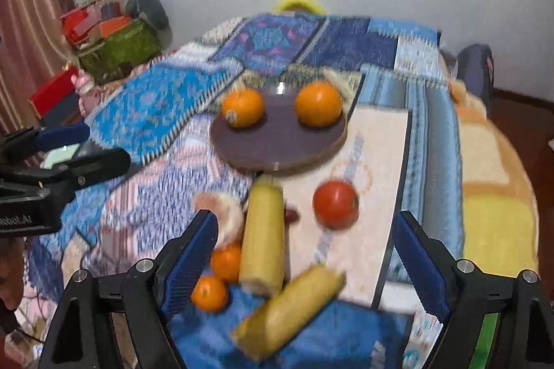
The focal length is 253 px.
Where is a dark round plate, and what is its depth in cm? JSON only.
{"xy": [278, 140], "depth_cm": 34.3}
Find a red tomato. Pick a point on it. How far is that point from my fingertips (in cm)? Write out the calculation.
Where the fingertips would meet: pixel (306, 219), depth ≈ 12.9 cm
Red tomato: pixel (334, 204), depth ≈ 23.7 cm
Ahead = object depth - fingertip depth = 23.7 - 12.9 = 10.8 cm
Right of the fingertips ≈ 2.9 cm
Down from the fingertips ≈ 1.6 cm
Total distance = sqrt(ahead^2 + right^2 + down^2) = sqrt(10.8^2 + 2.9^2 + 1.6^2) = 11.3 cm
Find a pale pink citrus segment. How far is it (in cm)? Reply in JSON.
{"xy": [225, 213], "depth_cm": 23.0}
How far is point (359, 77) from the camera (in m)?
0.468
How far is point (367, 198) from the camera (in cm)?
28.0
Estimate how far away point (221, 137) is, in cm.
33.9
